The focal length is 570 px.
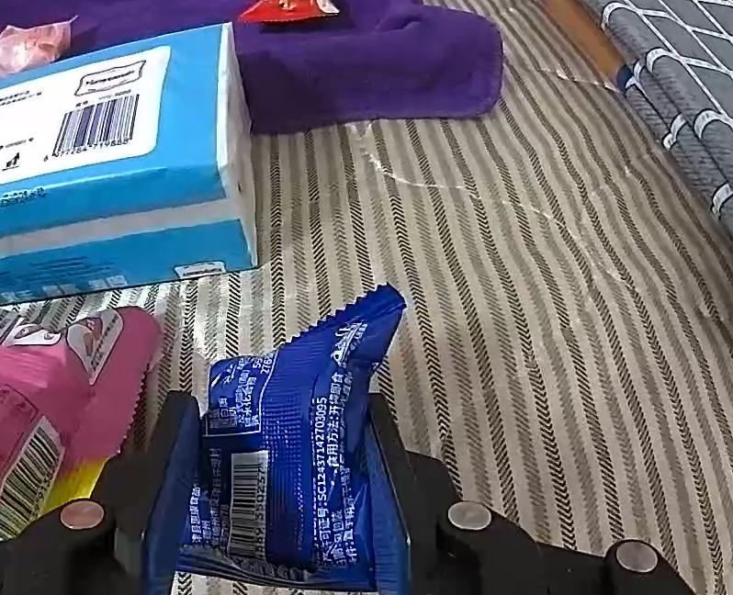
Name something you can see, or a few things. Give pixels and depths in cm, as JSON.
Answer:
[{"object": "blue box", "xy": [73, 154], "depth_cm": 16.1}]

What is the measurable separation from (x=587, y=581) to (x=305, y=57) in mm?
219

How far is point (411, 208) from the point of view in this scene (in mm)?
218

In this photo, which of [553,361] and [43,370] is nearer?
[43,370]

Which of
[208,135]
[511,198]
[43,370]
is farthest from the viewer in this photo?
[511,198]

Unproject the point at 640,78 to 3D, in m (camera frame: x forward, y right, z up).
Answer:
(0.241, 0.139, 0.103)

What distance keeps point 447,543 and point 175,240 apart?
14.2 cm

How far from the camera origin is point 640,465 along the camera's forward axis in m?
0.158

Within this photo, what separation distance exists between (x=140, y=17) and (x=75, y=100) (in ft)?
0.644

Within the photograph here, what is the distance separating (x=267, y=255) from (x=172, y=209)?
4.6 cm

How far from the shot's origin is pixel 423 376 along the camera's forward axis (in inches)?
7.01

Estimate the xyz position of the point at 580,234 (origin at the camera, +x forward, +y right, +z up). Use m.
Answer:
(0.211, 0.085, 0.023)

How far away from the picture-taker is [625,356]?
0.179m

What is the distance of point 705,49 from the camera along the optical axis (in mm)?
234

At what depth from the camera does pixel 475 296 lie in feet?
0.637

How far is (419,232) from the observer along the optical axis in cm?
21.3

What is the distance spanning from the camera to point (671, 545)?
14.3cm

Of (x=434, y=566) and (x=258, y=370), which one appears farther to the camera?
(x=258, y=370)
